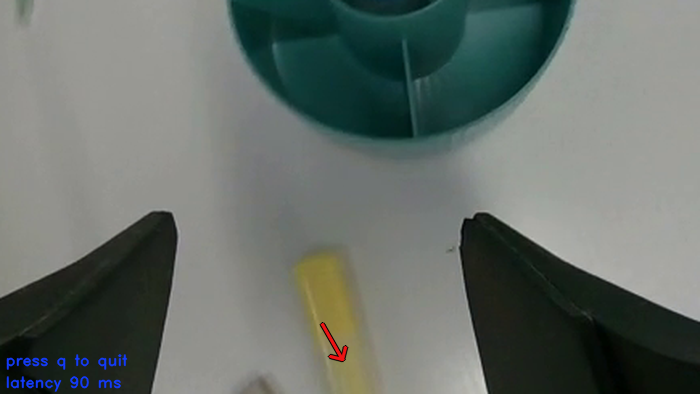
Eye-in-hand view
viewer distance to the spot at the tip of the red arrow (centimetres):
33
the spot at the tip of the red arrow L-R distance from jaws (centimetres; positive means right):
1
